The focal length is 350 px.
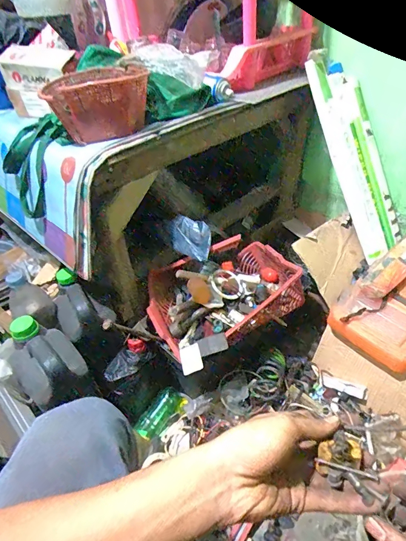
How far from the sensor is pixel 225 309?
77.2cm

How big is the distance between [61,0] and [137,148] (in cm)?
63.8

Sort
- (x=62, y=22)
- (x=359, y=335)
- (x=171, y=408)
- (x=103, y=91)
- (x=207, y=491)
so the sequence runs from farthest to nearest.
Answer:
(x=62, y=22) > (x=171, y=408) > (x=359, y=335) > (x=103, y=91) > (x=207, y=491)

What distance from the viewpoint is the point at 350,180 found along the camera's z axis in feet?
2.851

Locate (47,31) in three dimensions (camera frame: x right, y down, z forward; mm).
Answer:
(-366, -563, 829)

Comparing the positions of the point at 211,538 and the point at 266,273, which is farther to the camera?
the point at 266,273

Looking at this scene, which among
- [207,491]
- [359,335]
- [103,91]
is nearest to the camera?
[207,491]

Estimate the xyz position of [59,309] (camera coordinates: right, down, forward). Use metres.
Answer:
(-0.305, 0.083, 0.750)

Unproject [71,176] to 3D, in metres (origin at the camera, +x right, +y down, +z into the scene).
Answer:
(-0.235, -0.169, 0.632)

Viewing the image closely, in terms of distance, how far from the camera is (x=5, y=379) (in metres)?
0.684

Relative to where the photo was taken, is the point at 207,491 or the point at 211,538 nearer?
the point at 207,491

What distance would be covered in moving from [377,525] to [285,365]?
0.585 metres

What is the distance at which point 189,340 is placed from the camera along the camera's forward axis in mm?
744

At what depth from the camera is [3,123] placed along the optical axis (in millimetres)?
874

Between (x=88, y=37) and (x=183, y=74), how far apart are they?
1.859 feet

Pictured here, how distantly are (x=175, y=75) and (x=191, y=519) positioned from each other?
0.694 metres

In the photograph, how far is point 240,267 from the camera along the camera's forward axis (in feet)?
3.177

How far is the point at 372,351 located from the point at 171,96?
2.185 feet

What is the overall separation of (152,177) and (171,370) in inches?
17.01

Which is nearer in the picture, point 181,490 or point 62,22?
point 181,490

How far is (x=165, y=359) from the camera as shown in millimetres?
802

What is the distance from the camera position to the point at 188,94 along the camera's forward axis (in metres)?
0.694

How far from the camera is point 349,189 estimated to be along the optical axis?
34.63 inches
